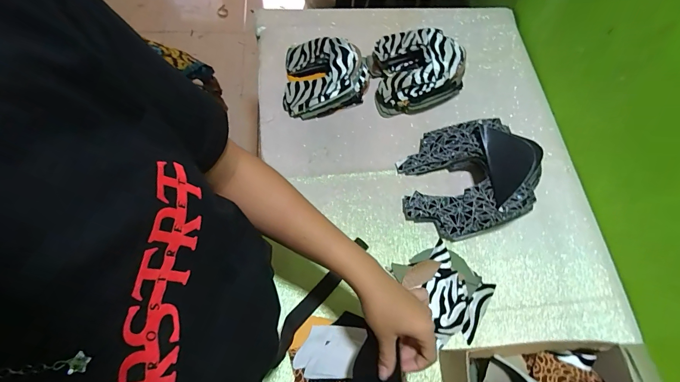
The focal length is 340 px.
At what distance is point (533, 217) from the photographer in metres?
0.624

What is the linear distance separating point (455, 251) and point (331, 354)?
26.3 centimetres

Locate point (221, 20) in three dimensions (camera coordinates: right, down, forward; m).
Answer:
(-0.624, -0.899, 1.818)

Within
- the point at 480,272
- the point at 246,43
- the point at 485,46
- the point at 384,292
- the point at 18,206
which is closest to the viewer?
the point at 18,206

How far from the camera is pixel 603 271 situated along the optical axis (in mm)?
577

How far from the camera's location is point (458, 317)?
519 mm

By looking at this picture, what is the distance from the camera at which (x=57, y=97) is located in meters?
0.164

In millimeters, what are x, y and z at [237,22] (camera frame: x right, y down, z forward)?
(-545, -897, 1829)

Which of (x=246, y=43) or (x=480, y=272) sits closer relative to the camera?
(x=480, y=272)

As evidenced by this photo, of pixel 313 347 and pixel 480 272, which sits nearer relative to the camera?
pixel 313 347

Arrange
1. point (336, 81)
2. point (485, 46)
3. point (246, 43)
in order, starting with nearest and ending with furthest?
1. point (336, 81)
2. point (485, 46)
3. point (246, 43)

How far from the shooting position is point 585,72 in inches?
25.04

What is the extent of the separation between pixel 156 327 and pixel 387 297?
23.5cm

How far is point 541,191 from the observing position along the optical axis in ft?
2.113

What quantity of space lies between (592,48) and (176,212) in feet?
2.407

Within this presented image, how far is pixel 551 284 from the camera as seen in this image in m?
0.567

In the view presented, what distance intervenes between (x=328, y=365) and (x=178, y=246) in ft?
1.191

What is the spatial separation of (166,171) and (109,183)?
1.40 inches

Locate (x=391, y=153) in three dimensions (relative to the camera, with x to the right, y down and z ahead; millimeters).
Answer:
(97, -71, 657)

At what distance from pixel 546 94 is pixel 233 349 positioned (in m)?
0.771

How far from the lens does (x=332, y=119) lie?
2.261 ft

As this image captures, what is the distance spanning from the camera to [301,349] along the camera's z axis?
0.501m
